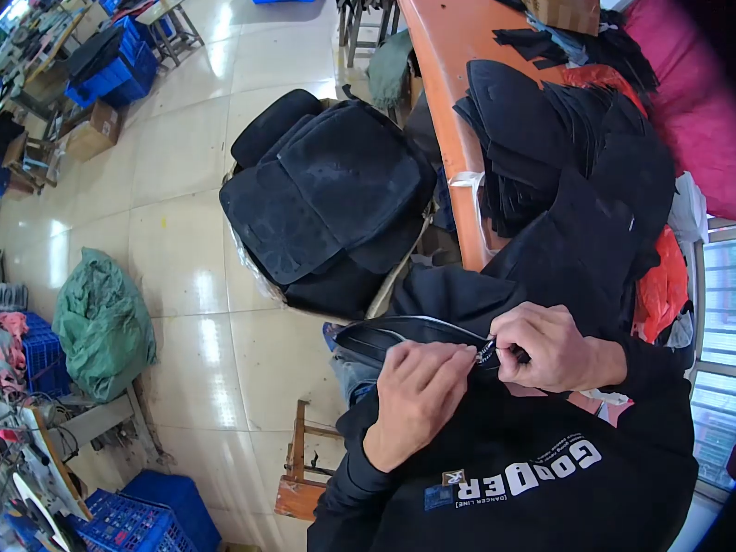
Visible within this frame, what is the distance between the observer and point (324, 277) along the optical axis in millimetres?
675

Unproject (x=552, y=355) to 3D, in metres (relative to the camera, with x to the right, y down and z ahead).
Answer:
(0.155, 0.064, 0.194)

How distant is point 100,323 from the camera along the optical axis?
0.750 metres

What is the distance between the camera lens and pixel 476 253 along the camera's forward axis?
1.805 ft

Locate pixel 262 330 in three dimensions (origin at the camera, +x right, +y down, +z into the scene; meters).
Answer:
(-0.457, 0.239, 1.162)

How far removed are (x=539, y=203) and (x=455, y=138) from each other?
231mm

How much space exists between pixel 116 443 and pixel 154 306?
83.7 cm

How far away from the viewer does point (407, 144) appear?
685 millimetres

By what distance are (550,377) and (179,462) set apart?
1.711m

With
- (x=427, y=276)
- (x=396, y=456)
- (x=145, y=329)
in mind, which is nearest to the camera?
(x=396, y=456)

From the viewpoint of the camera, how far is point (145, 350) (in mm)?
1037

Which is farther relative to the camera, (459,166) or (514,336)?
(459,166)

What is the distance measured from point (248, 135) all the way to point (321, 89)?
2.997 ft

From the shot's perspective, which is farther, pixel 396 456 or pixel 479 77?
pixel 479 77

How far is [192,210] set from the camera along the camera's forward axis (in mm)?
1163

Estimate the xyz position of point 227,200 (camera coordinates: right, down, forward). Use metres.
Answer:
(-0.323, -0.179, 0.587)

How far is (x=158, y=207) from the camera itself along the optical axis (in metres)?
1.131

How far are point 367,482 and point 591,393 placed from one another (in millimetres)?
334

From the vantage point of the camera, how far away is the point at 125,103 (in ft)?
3.320

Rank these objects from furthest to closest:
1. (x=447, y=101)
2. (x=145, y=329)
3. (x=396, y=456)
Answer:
1. (x=145, y=329)
2. (x=447, y=101)
3. (x=396, y=456)

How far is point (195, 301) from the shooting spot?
115.0 centimetres

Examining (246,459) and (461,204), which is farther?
(246,459)

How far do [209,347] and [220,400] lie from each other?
26.6 centimetres
